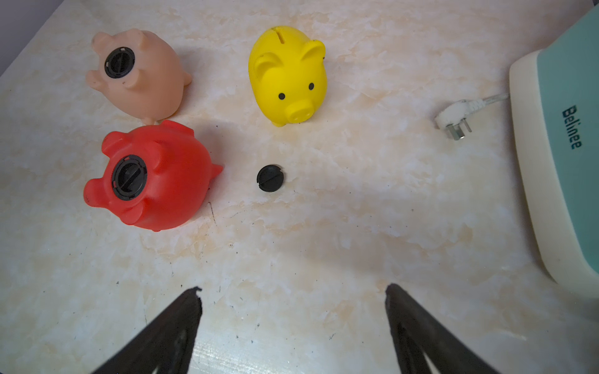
In which direction, leftward or rightward from the camera, would a sideways sweep of the yellow pig near column 289, row 64 bring it into contact with the red pig near column 184, row 184?
leftward
Knock the peach-pink pig near column 152, row 93 into the yellow pig near column 289, row 64: which way does the yellow pig near column 289, row 64 go on camera, left or right?
right
